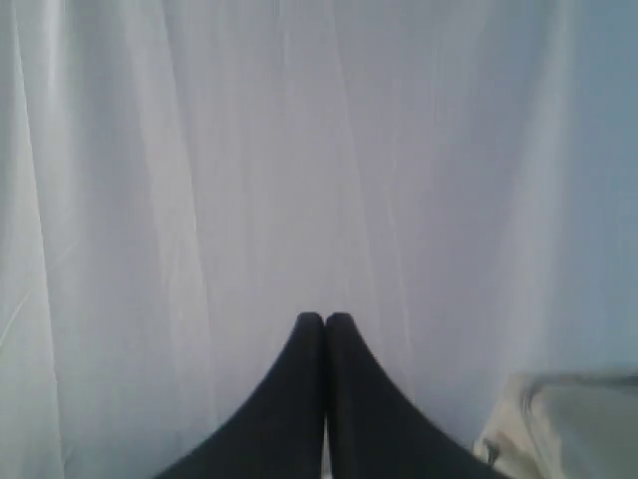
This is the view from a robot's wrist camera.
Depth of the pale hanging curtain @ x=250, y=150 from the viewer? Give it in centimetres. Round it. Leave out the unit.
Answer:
65
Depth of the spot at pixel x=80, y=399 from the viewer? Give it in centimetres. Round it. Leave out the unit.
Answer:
75
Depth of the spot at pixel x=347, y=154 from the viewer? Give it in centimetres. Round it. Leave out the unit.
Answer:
64
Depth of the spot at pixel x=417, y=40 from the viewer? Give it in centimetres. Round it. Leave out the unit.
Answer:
61
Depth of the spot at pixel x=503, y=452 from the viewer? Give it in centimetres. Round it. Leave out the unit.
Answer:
43
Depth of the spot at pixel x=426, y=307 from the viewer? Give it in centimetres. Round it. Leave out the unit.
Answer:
64
